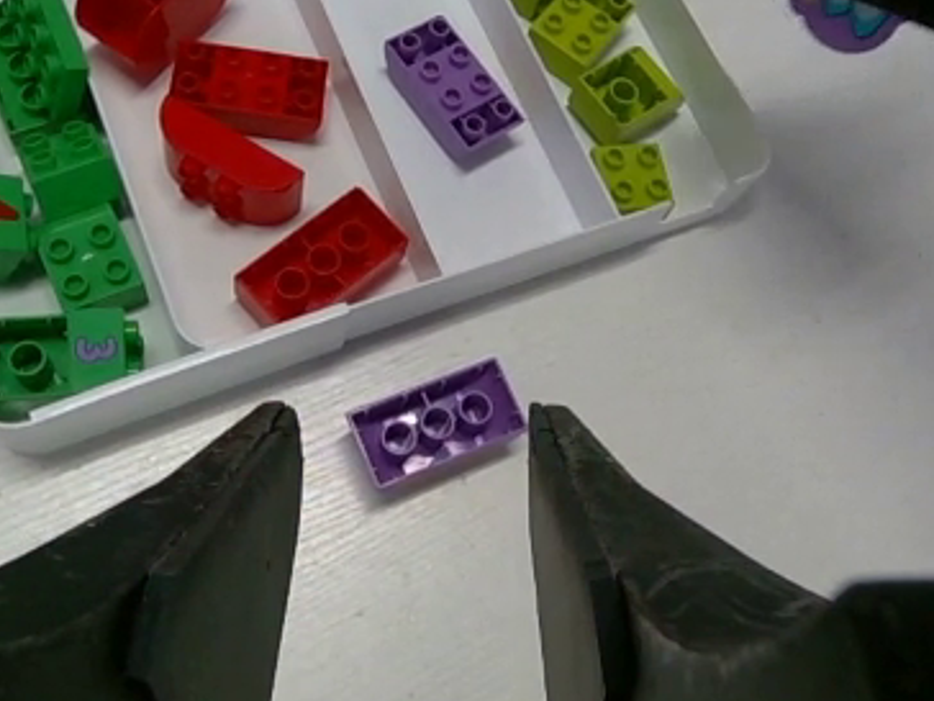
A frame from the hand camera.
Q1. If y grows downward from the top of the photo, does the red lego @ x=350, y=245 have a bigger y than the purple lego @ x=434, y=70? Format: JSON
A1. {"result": "yes"}

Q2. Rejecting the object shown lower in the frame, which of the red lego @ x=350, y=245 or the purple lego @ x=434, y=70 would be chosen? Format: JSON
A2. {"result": "the purple lego"}

